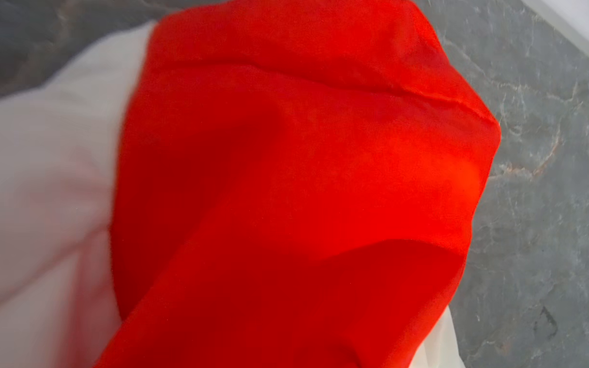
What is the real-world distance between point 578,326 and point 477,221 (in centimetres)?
21.9

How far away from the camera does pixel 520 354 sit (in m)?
0.256

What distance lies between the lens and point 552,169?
296 mm

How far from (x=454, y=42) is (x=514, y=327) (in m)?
0.238

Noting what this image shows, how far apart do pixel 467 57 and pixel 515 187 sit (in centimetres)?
11.8

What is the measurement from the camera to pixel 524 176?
274 millimetres

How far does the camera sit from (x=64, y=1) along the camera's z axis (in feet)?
0.502

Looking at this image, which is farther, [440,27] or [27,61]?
[440,27]

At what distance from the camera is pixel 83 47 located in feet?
0.504

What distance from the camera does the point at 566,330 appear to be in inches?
11.55

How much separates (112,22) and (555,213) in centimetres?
38.0

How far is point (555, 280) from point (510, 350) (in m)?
0.100

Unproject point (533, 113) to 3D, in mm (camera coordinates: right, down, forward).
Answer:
(234, -66, 287)

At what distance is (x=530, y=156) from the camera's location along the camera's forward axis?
281 millimetres

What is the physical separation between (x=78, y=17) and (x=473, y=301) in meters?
0.283

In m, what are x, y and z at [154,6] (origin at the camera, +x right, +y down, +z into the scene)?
(-0.058, -0.071, 0.165)

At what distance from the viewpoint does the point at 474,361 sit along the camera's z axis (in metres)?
0.231

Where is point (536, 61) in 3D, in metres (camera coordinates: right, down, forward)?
(0.240, -0.115, 0.294)

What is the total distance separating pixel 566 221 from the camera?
30.3cm
